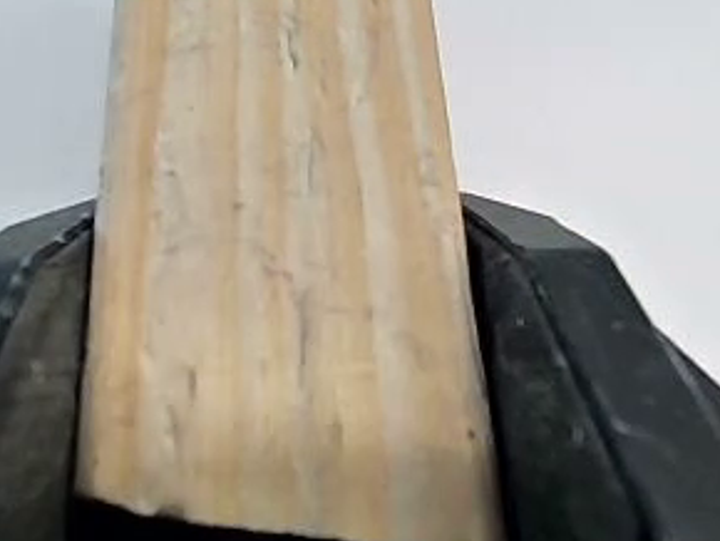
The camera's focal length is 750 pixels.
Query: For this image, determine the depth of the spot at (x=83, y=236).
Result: about 0.075 m
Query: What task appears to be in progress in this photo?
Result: Gripping a piece of wood
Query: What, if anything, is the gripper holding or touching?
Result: The gripper is holding a flat, light-coloured piece of wood between its jaws.
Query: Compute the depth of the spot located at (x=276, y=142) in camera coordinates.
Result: about 0.080 m
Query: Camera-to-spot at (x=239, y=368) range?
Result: about 0.071 m
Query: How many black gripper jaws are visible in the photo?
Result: Two jaws
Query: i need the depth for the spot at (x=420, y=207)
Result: about 0.078 m
